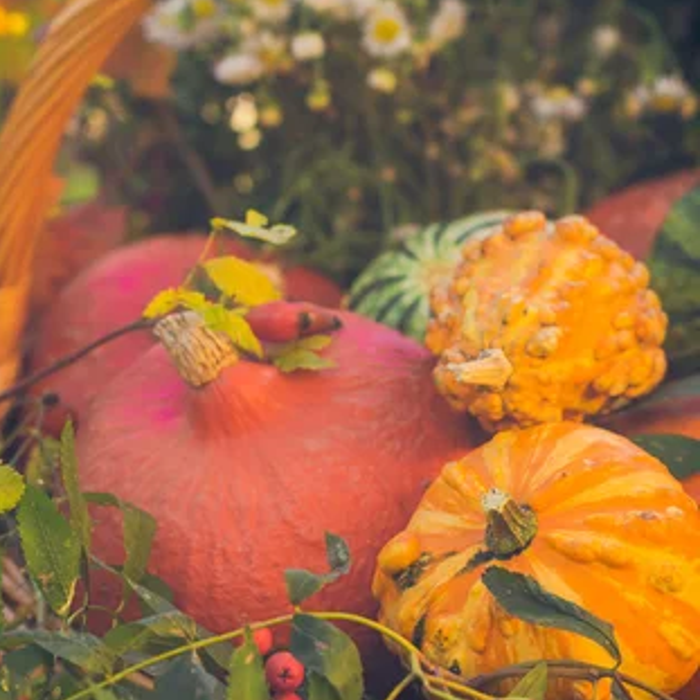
(1) Need to know the nearer one: the twig @ (37, 379) or the point at (687, 543).
Solution: point at (687, 543)
(2) Along the viewing direction, how far away is the pumpkin stem @ (194, 347) in centimetres?
Solution: 94.4
(3) Measure how far the point at (219, 165) and the twig @ (37, 379) are from each other. [centimetres]
Solution: 34.0
(4) Give the depth of the large orange pumpkin @ (262, 467) relative to the camera. [centimetres]
Solution: 94.0
